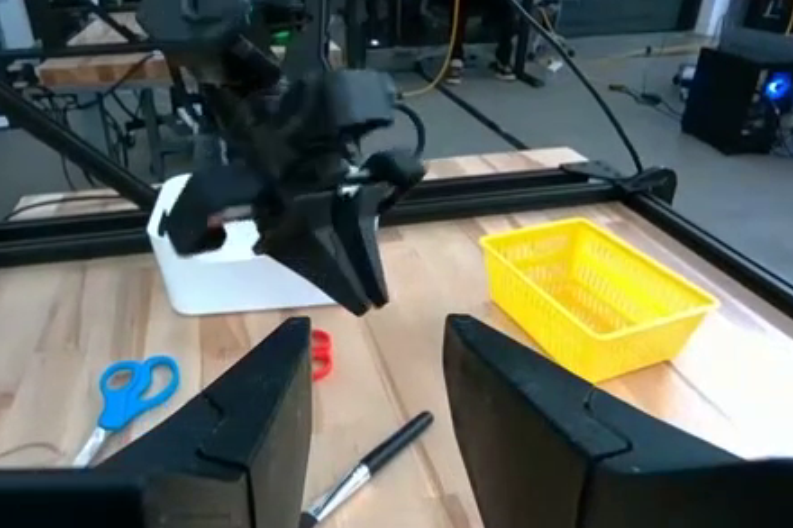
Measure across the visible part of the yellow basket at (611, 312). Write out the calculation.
Physical size ~ 17.0 cm
Edge pixels: (485, 236), (675, 354)
Apparent size = sqrt((675 - 485)**2 + (354 - 236)**2) = 224 px
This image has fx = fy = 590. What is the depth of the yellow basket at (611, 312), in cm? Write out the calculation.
Distance = focal length * physical size / apparent size = 590 * 17.0 / 224 = 44.8 cm
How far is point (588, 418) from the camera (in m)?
0.069
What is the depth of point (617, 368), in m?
0.423
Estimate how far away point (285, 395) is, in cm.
7.5
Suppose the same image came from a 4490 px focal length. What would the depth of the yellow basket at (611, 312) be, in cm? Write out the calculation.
Distance = focal length * physical size / apparent size = 4490 * 17.0 / 224 = 340.8 cm
